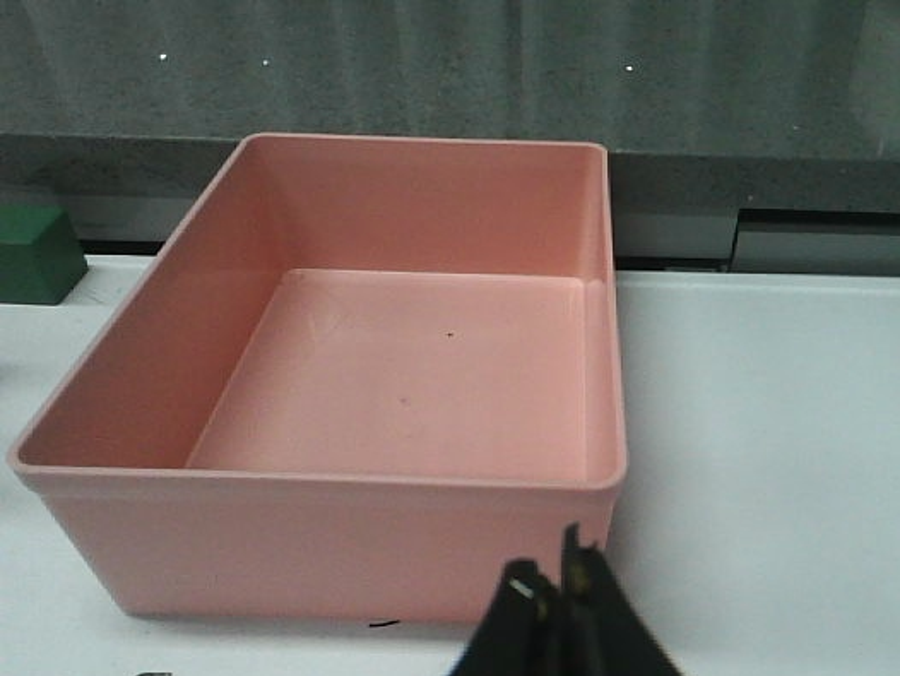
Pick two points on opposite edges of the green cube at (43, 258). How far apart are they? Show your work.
Real size: about 6.7 cm
Endpoints: (43, 206), (43, 303)
Size in pixels = 303 - 206 = 97 px
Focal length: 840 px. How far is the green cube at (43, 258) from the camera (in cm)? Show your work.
Depth = focal length * real size / size in pixels = 840 * 6.7 / 97 = 58.0 cm
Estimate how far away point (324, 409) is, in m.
0.495
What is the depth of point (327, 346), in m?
0.542
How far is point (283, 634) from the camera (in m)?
0.381
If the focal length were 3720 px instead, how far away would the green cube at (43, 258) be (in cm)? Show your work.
Depth = focal length * real size / size in pixels = 3720 * 6.7 / 97 = 256.9 cm
